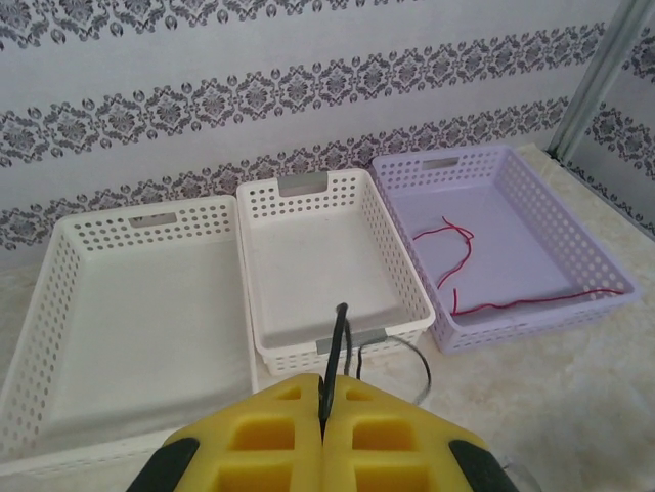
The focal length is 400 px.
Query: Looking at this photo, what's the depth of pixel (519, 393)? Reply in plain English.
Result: It's about 48.9 cm away.
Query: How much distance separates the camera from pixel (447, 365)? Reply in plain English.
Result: Looks like 51.2 cm.
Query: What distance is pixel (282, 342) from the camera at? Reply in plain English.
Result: Around 52.8 cm.
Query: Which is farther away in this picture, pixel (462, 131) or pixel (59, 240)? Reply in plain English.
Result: It's pixel (462, 131).
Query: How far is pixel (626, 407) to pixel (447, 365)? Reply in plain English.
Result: roughly 21.2 cm
